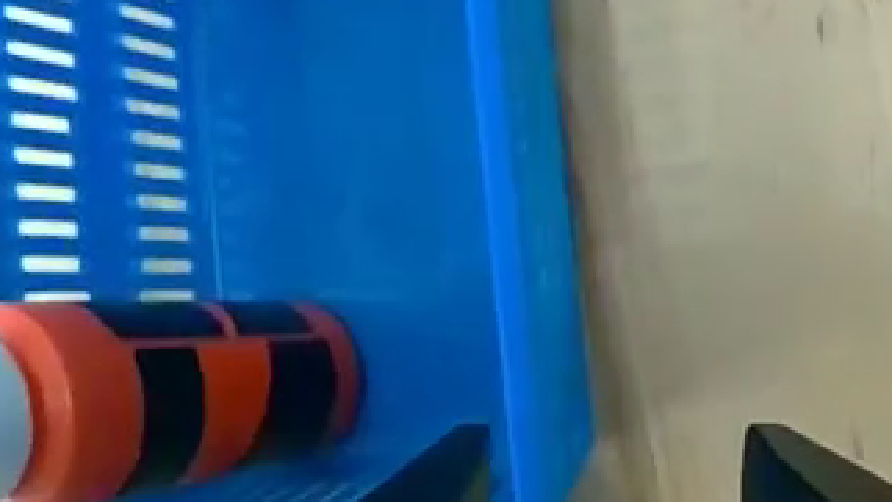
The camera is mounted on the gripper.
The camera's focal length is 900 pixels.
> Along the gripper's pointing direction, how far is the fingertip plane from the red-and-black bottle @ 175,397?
Still 3.1 centimetres.
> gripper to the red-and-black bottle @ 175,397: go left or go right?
Going by the photo, left.
